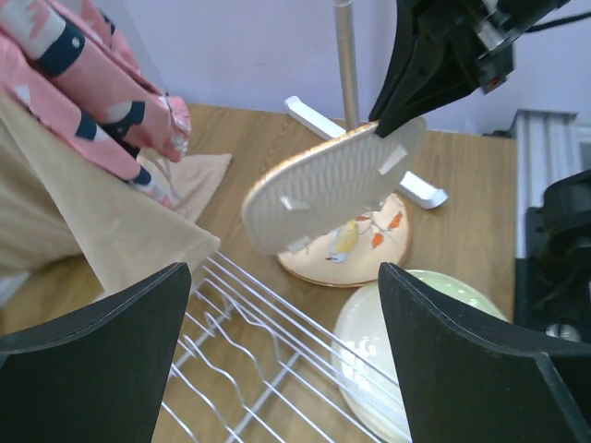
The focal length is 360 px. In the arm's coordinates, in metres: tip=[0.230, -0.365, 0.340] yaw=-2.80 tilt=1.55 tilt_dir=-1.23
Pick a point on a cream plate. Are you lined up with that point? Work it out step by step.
Cream plate: pixel (376, 399)
Where the gripper would land if lowered vertically: (336, 421)
Error right in the image: about 0.045 m
Error up in the image: about 0.020 m
Image right, in the arm's axes = (cos(yaw), sin(yaw)) = (cos(-2.80), sin(-2.80)) = (-0.942, -0.335)
Image up, in the arm's axes = (-sin(yaw), cos(yaw)) = (0.335, -0.942)
Move = error right * image right + error up * image up = 0.045 * (-0.942, -0.335) + 0.020 * (0.335, -0.942) = (-0.036, -0.034) m
New position = tip + move = (0.230, -0.365) + (-0.036, -0.034) = (0.194, -0.399) m
Length of the move = sqrt((-0.036)^2 + (-0.034)^2) = 0.050 m
Lined up (within 0.02 m)? 0.050 >= 0.02, so no
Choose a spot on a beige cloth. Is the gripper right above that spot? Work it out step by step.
Beige cloth: pixel (65, 208)
Where the gripper would land if lowered vertically: (336, 421)
Error right in the image: about -0.164 m
Error up in the image: about 0.089 m
Image right, in the arm's axes = (cos(yaw), sin(yaw)) = (cos(-2.80), sin(-2.80)) = (-0.942, -0.335)
Image up, in the arm's axes = (-sin(yaw), cos(yaw)) = (0.335, -0.942)
Move = error right * image right + error up * image up = -0.164 * (-0.942, -0.335) + 0.089 * (0.335, -0.942) = (0.184, -0.029) m
New position = tip + move = (0.230, -0.365) + (0.184, -0.029) = (0.414, -0.394) m
Length of the move = sqrt(0.184^2 + (-0.029)^2) = 0.186 m
Lined up (within 0.02 m)? 0.186 >= 0.02, so no
